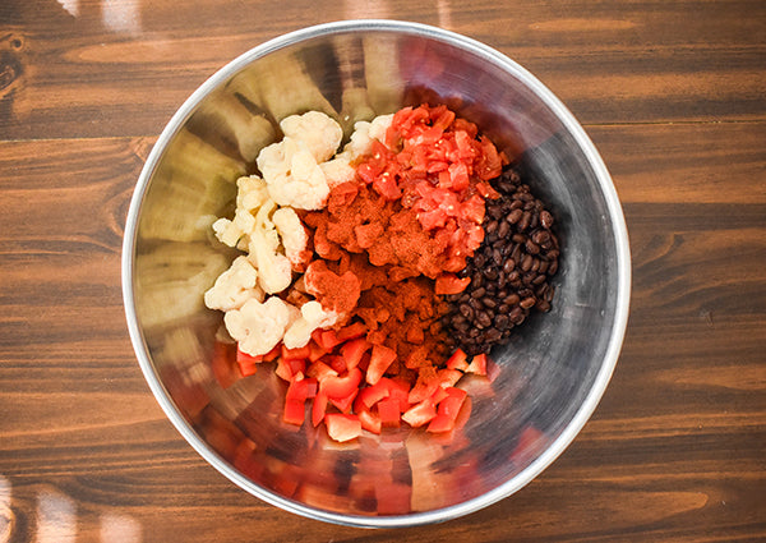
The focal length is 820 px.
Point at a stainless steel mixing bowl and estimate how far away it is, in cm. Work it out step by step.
Position in the image: (253, 404)
Edges: (199, 90), (544, 465)
Size in pixels = √((544 − 199)² + (465 − 90)²) = 510 px
Physical size ≈ 29.7 cm
Depth = focal length × physical size / size in pixels = 820 × 29.7 / 510 = 47.8 cm
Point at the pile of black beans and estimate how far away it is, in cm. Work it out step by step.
Position in the image: (504, 270)
Edges: (475, 354), (529, 188)
Size in pixels = √((529 − 475)² + (354 − 188)²) = 175 px
Physical size ≈ 10.5 cm
Depth = focal length × physical size / size in pixels = 820 × 10.5 / 175 = 49.2 cm
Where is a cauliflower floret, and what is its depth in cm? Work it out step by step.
Position in the image: (268, 253)
Edges: (261, 207), (276, 291)
Size in pixels = √((276 − 261)² + (291 − 207)²) = 85 px
Physical size ≈ 5.1 cm
Depth = focal length × physical size / size in pixels = 820 × 5.1 / 85 = 49.2 cm
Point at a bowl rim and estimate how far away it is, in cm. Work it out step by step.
Position in the image: (566, 123)
Edges: (183, 104), (573, 437)
Size in pixels = √((573 − 183)² + (437 − 104)²) = 513 px
Physical size ≈ 28.1 cm
Depth = focal length × physical size / size in pixels = 820 × 28.1 / 513 = 44.9 cm
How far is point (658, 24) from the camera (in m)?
0.557
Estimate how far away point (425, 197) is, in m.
0.495
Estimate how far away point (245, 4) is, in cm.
54.3
